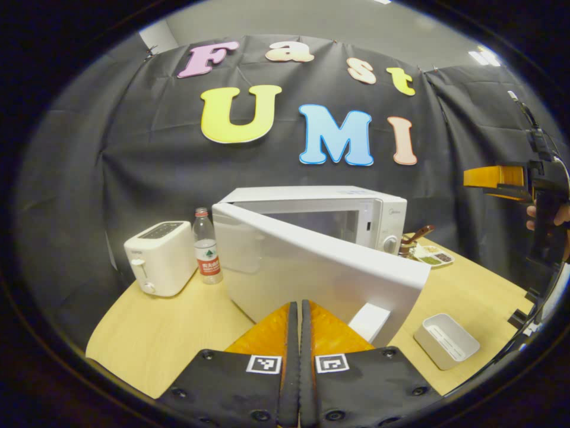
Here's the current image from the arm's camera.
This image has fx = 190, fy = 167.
> Distance from camera to point (385, 182) minus distance to point (263, 334): what is it? (in centimetres) No need to be exact. Answer in a sentence.
The offset in depth of point (385, 182) relative to point (263, 334) is 75 centimeters.
> What's the distance between the point at (433, 255) and the microwave door at (322, 270)? (in centimetres) No need to be exact. Answer in a sentence.
A string stretched from the point at (433, 255) to the microwave door at (322, 270) would measure 71 centimeters.
> What's nearer the camera in this picture, the microwave oven at (328, 207) or the point at (433, 255)? Answer in a sentence.
When the microwave oven at (328, 207) and the point at (433, 255) are compared by distance to the camera, the closer is the microwave oven.
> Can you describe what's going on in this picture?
A wide, fisheye view looks over a light wooden table holding several kitchen items, including a white microwave with its door open, a toaster and a bottle. Behind the table hangs a dark cloth with large colourful letters on it. A black and orange gripper reaches in from the bottom, and a hand is holding another device at the right edge.
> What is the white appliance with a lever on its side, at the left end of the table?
A toaster
> Along the viewing direction, how far away is the microwave door at (322, 270)? (in centimetres) No need to be exact. Answer in a sentence.
Looking through the camera, the microwave door at (322, 270) is about 15 centimeters away.
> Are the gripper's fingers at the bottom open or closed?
Closed, or very nearly so
